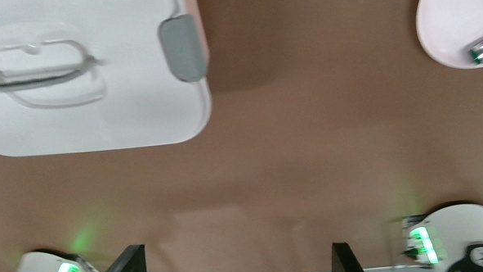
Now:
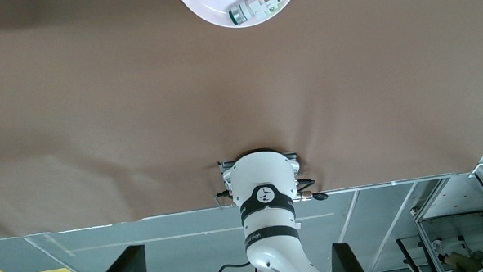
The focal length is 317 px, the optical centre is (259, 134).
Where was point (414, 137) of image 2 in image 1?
out of view
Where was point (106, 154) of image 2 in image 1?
[292, 205]
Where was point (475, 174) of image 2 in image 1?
out of view
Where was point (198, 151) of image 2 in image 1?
[387, 203]
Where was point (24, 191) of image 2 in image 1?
[207, 240]
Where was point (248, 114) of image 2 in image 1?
[454, 162]
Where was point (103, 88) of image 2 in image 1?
[310, 138]
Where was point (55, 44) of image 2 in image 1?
[280, 98]
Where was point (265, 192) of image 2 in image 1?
out of view
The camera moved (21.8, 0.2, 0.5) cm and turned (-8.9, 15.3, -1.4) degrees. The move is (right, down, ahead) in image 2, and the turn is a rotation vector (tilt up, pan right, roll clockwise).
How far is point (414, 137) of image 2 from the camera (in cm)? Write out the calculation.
In image 1: out of view, so can't triangulate
Depth ≈ 77.9 cm
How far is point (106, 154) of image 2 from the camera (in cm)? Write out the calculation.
In image 1: (292, 205)
Lens distortion: small
Corrected for the turn = (292, 205) rotated by (8.9, -15.3, 1.4) degrees = (206, 154)
Disparity in x = 206 - 106 = 100 px
Pixels from centre = 206 - 259 = -53 px
Depth = (focal length · move right - pixels from centre · move ahead) / disparity = (317 · 21.8 - (-53) · 0.5) / 100 = (6910.6 - (-26.5)) / 100 = 6937.1 / 100 = 69.4 cm
